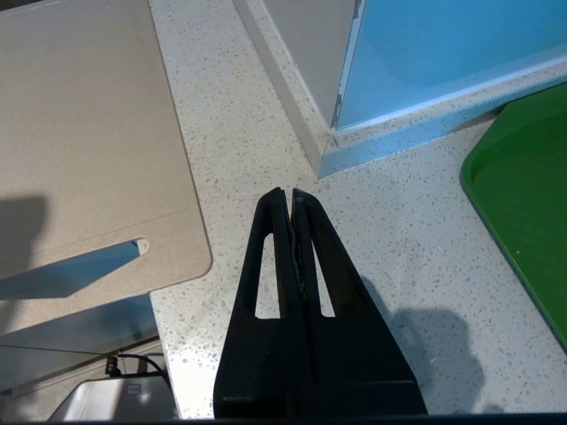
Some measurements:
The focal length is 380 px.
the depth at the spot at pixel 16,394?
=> It's roughly 99.7 cm from the lens.
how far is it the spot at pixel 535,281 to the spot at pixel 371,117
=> 17.6 cm
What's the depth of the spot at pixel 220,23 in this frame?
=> Its depth is about 42.8 cm.
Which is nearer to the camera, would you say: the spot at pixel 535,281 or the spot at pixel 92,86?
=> The closer one is the spot at pixel 535,281.
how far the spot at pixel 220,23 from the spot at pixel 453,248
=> Close to 34.0 cm.
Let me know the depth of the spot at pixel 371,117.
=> It's 31.0 cm away.
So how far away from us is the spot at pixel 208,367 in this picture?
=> Maybe 27.9 cm.
